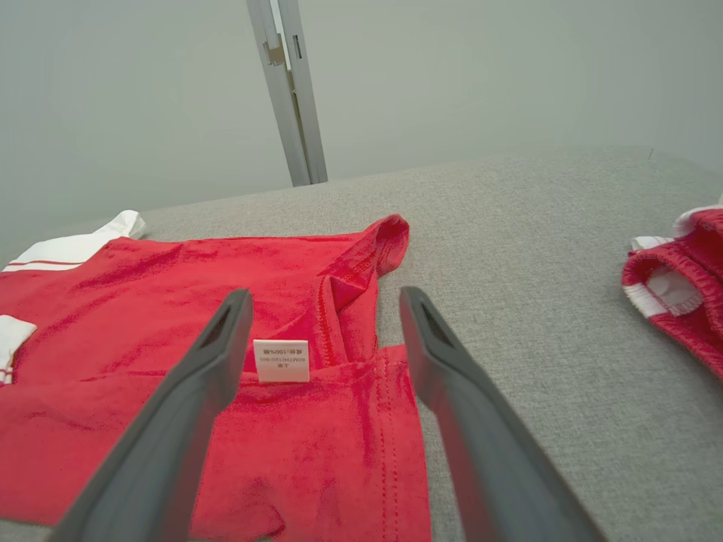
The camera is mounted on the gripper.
[request] Which is closer to the camera if you compare the point at x=382, y=494 and the point at x=345, y=306?
[reply] The point at x=382, y=494
[request] How far from the camera would you say the point at x=559, y=368 is?
[reply] Roughly 21.0 cm
[request] i need the depth for the point at x=695, y=47
[reply] Roughly 64.3 cm
[request] What's the distance from my viewpoint to the point at x=688, y=506?
[reply] Roughly 15.9 cm
[request] depth from camera for the point at x=699, y=477
[reply] Roughly 16.6 cm
[request] Give the depth of the point at x=420, y=494 relative to the camera.
[reply] Roughly 14.9 cm
[request] Quick check: how far is the point at x=420, y=494 from the point at x=559, y=368?
[reply] Roughly 10.8 cm
